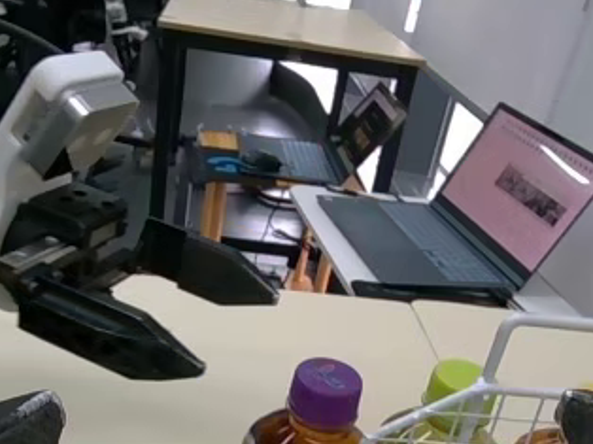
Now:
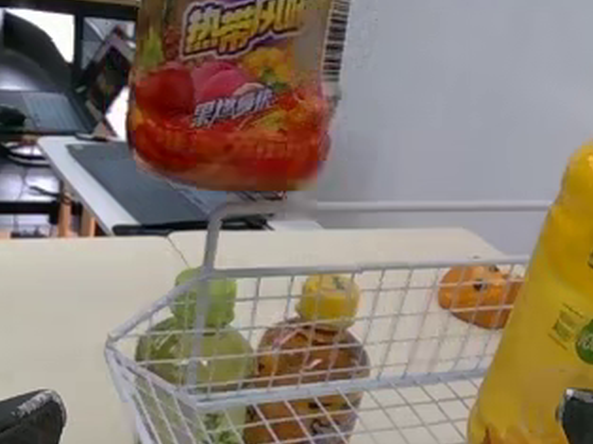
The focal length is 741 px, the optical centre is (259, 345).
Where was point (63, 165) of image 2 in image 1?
[311, 214]
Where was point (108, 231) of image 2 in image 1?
[347, 286]
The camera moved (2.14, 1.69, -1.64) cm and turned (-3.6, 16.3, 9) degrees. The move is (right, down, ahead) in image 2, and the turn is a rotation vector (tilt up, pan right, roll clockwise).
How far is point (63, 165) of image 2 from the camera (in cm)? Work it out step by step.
Same point in image 1: (311, 214)
Lens distortion: small
Corrected for the turn = (311, 214) rotated by (3.6, -16.3, -9) degrees = (72, 172)
Shift in x = 72 − 63 = 9 px, too small to triangulate
Depth by eye ≈ 121.5 cm
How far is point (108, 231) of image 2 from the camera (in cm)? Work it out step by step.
Same point in image 1: (347, 286)
Lens distortion: small
Corrected for the turn = (347, 286) rotated by (3.6, -16.3, -9) degrees = (121, 242)
Shift in x = 121 − 108 = 13 px
Pixels from centre = 121 − 259 = -138 px
Depth = (focal length × move right − pixels from centre × move ahead) ÷ shift = (741 × 2.14 − (-138) × (-1.64)) ÷ 13 = (1585.74 − 226.32) ÷ 13 = 1359.42 ÷ 13 = 104.6 cm
